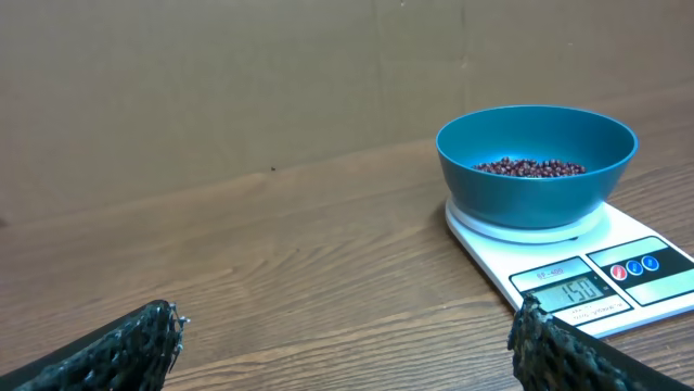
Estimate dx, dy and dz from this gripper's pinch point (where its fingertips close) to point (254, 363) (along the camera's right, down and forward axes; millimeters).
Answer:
(-75, 100, 186)

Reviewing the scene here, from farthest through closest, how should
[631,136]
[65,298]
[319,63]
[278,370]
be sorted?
[319,63] > [65,298] > [631,136] > [278,370]

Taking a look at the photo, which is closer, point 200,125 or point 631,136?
point 631,136

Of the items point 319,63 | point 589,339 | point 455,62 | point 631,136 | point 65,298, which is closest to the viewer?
point 589,339

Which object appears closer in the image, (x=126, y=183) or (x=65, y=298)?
(x=65, y=298)

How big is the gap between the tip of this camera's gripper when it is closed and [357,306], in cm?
23.0

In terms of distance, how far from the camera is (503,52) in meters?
0.592

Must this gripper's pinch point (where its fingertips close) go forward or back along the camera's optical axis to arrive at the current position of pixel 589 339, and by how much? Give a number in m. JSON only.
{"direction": "back", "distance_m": 0.023}

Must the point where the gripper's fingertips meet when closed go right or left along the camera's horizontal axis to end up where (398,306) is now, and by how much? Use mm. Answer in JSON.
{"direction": "right", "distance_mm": 45}

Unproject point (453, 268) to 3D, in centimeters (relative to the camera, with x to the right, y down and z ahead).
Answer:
(10.1, 6.9, 33.7)

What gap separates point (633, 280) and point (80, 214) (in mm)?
733

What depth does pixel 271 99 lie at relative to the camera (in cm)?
56.1

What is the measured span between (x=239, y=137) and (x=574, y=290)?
501 millimetres

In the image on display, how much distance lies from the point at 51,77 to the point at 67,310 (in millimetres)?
338

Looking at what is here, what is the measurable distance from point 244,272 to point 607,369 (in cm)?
36.0

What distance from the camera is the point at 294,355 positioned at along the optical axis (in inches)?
11.14

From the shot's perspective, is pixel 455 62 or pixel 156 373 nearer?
pixel 156 373

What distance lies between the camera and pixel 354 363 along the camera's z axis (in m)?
0.269

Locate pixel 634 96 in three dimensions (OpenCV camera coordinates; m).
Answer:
(0.520, -0.182, 0.632)

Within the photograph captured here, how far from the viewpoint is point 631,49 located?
629 millimetres

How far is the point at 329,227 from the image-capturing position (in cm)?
43.0

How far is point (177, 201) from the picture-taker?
562 millimetres

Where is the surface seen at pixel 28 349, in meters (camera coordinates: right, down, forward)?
(-0.306, 0.146, 0.334)

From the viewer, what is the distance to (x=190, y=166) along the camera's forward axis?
590 mm

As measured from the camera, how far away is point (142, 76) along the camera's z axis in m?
0.514

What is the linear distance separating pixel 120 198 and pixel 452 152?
0.544m

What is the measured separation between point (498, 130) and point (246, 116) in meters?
0.378
